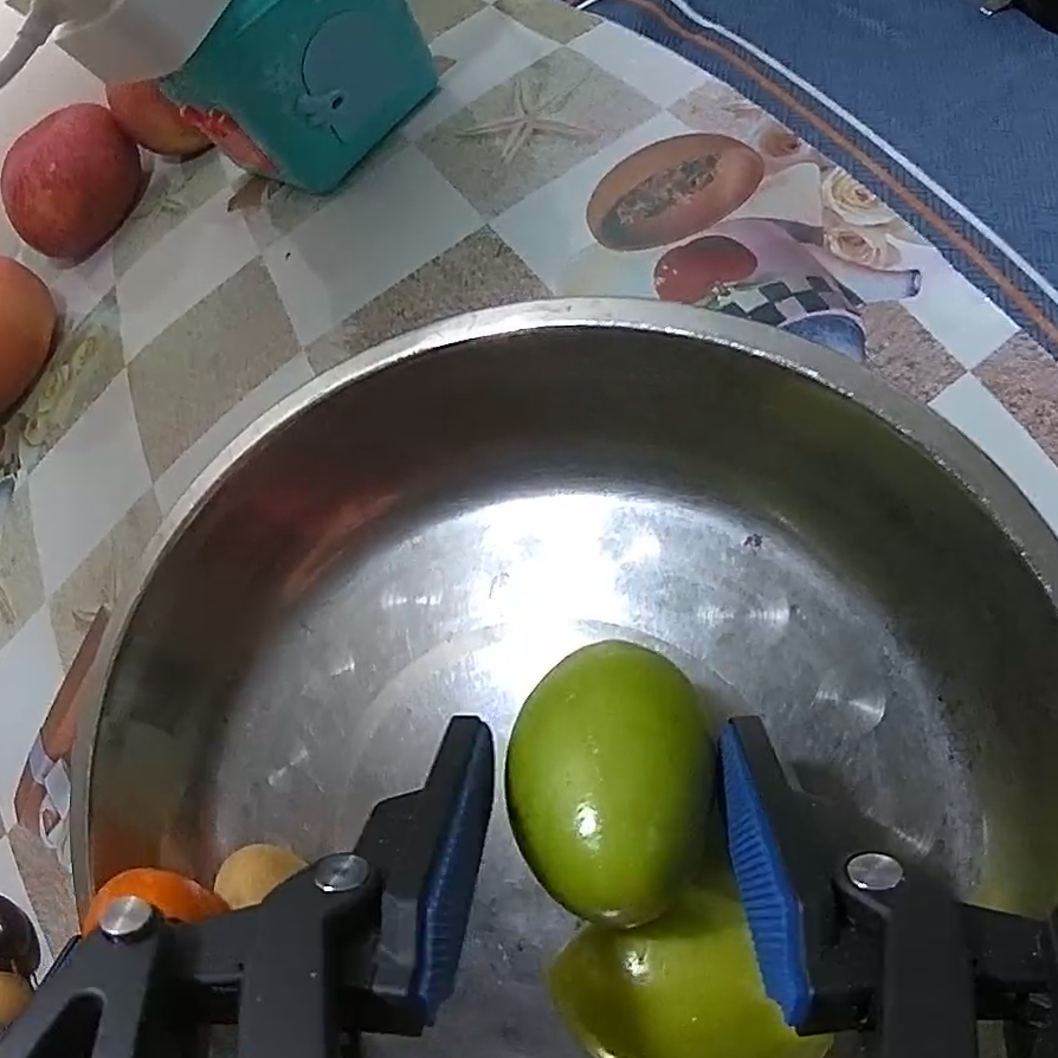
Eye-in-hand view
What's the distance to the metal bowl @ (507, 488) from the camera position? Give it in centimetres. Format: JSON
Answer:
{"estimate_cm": 16.6}
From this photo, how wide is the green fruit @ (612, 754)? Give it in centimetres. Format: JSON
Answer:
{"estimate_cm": 3.4}
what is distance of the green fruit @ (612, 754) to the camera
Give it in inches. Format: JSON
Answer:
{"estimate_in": 4.3}
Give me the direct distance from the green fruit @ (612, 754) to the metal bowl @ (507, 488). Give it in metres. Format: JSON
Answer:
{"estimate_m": 0.077}
